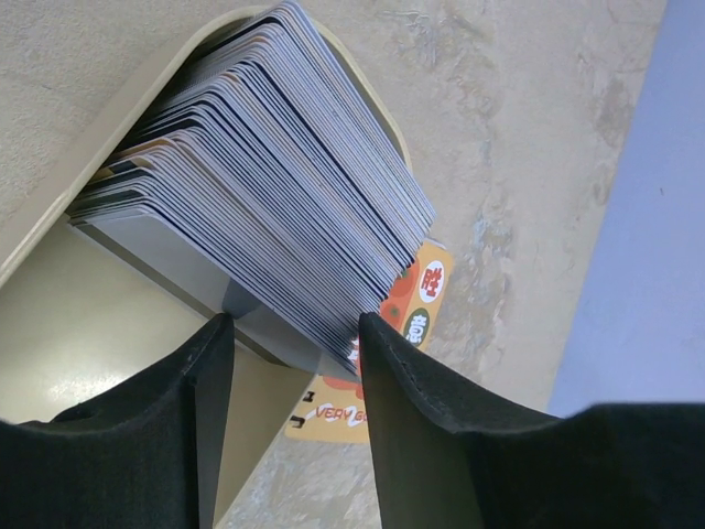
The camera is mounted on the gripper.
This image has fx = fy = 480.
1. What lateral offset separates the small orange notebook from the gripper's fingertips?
Right: 1.4 cm.
